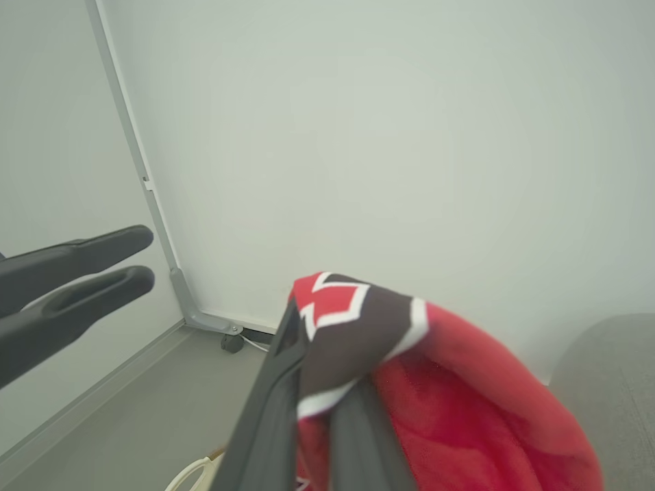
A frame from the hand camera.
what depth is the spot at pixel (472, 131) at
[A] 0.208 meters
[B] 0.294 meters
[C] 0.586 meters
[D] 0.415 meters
C
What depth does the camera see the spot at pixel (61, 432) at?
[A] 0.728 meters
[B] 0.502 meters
A
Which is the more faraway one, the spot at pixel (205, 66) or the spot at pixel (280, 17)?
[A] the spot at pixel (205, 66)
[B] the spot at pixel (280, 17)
A
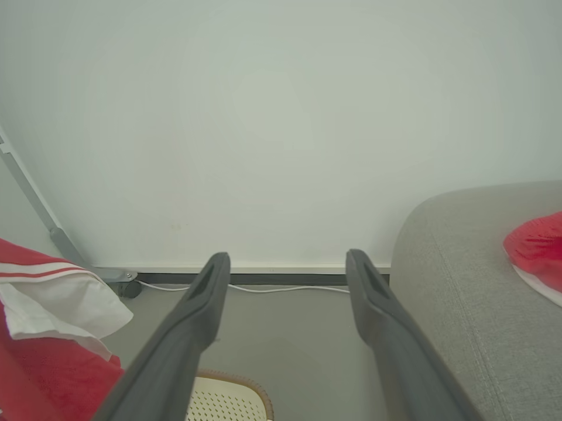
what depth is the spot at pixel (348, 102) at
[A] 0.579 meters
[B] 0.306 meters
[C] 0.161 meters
A
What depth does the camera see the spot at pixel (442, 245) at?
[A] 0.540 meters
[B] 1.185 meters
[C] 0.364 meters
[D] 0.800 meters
C
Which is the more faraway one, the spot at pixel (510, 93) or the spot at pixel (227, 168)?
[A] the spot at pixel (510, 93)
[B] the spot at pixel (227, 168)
B
